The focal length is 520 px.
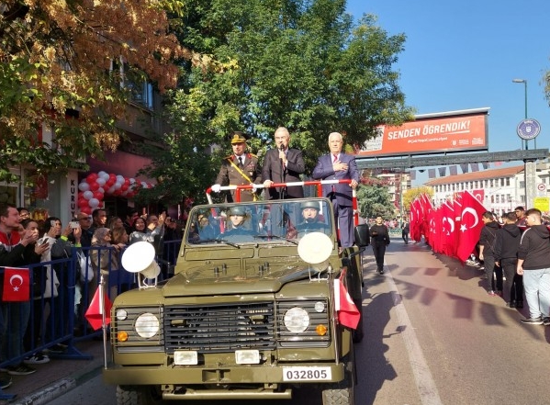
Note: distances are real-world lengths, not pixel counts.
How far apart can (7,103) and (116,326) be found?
3550mm

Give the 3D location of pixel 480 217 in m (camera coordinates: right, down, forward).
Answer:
(5.42, 0.39, 13.53)

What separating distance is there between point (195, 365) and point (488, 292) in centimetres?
948

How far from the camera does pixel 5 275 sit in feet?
18.4

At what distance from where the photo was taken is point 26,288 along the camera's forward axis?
5752mm

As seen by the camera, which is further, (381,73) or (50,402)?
(381,73)

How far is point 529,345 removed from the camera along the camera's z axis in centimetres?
676

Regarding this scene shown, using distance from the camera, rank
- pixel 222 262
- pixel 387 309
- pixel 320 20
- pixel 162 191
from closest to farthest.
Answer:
1. pixel 222 262
2. pixel 387 309
3. pixel 162 191
4. pixel 320 20

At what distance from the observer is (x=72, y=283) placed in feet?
23.0

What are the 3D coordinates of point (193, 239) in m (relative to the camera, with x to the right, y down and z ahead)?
(-0.87, 0.39, 5.59)

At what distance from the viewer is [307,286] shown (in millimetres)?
4027

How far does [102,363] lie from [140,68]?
16.7ft

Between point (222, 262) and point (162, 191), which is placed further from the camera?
point (162, 191)

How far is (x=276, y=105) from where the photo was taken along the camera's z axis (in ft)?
47.2

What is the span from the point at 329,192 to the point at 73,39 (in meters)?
4.68

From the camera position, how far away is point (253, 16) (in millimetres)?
16176

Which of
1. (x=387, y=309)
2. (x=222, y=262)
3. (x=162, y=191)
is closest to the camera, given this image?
(x=222, y=262)

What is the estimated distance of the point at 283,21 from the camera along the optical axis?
1761 cm

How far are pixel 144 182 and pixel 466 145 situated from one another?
30011mm

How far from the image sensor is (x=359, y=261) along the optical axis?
6991 millimetres

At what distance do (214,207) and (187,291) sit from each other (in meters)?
1.84

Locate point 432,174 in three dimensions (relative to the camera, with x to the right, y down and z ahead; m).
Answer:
(13.89, -2.42, 45.40)

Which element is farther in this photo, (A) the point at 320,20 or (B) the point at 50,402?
(A) the point at 320,20
